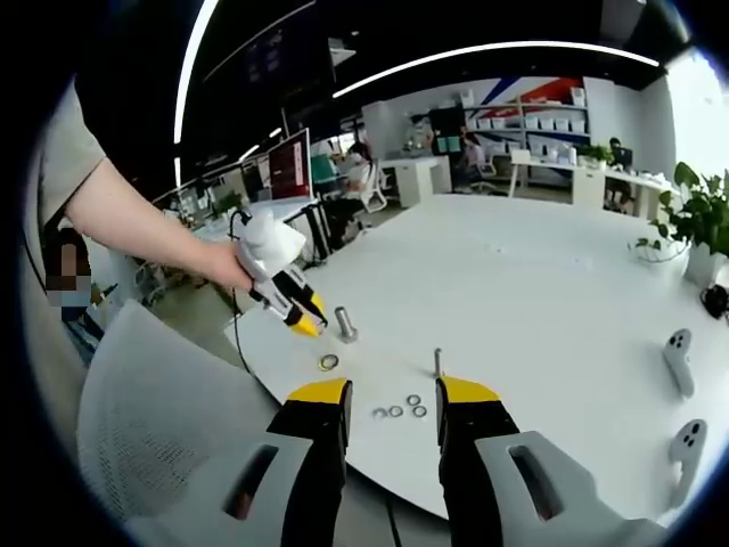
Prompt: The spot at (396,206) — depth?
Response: I'd estimate 381 cm.

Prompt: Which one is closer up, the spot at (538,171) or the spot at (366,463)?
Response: The spot at (366,463) is nearer.

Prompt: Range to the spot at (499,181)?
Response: Maybe 406 cm.

